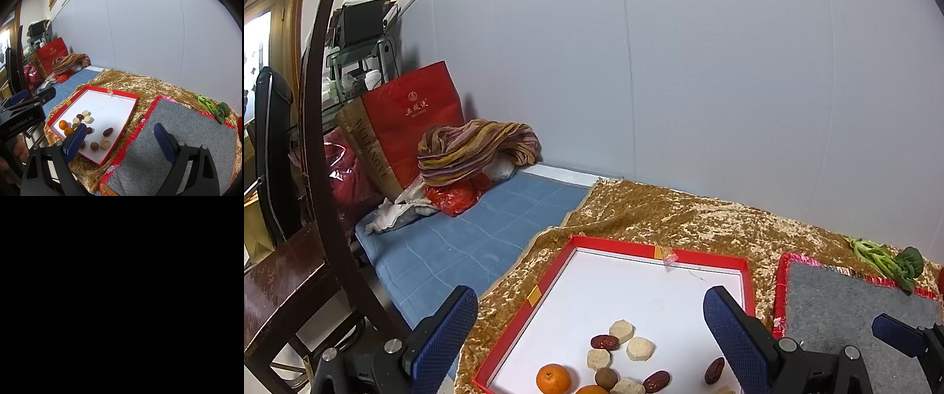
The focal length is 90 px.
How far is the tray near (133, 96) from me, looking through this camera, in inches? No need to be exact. 13in
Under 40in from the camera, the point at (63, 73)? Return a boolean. True
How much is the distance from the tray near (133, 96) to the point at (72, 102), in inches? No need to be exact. 10in
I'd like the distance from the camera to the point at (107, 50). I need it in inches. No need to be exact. 21in
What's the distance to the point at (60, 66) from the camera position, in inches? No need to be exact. 21in
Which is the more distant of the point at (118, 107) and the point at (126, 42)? The point at (126, 42)
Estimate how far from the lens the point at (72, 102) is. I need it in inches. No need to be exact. 14in
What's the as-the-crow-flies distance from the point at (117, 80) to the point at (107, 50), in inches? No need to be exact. 9in
